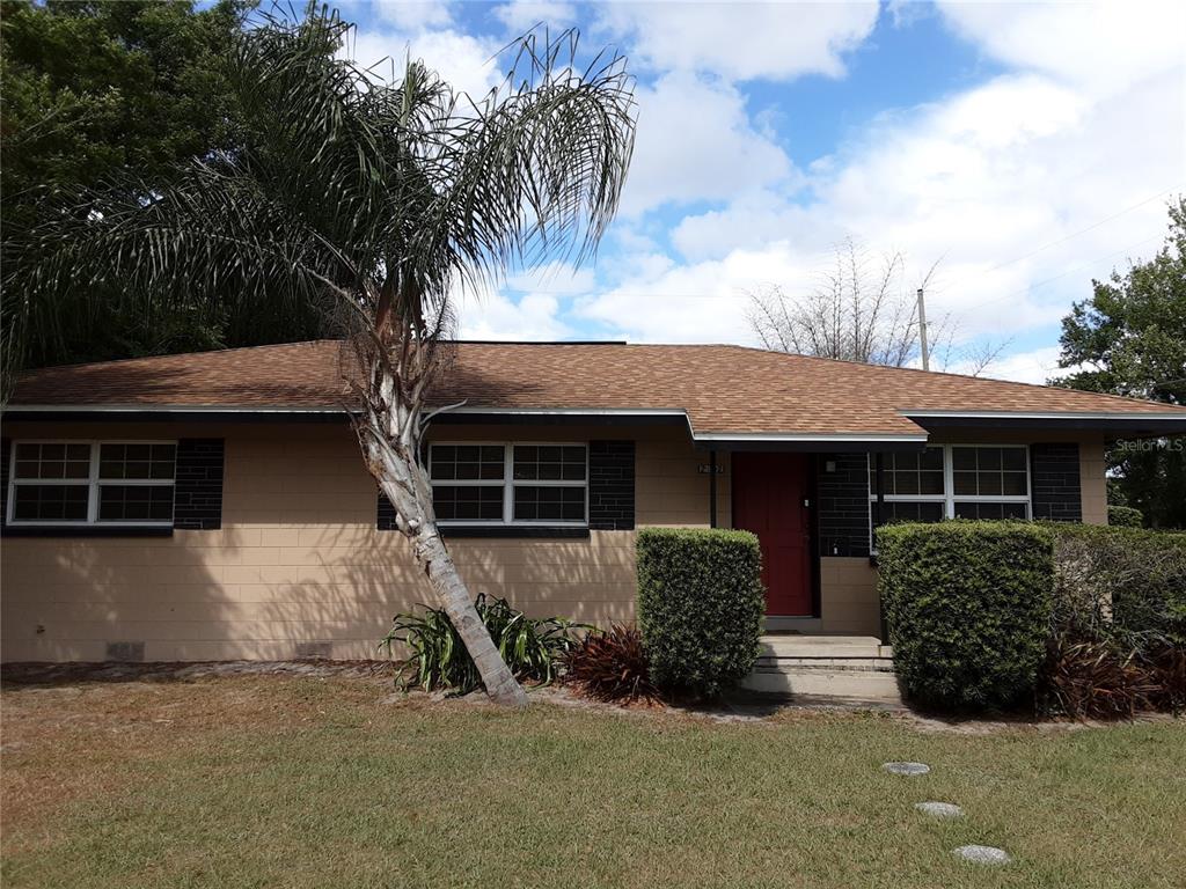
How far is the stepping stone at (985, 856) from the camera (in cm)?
487.4
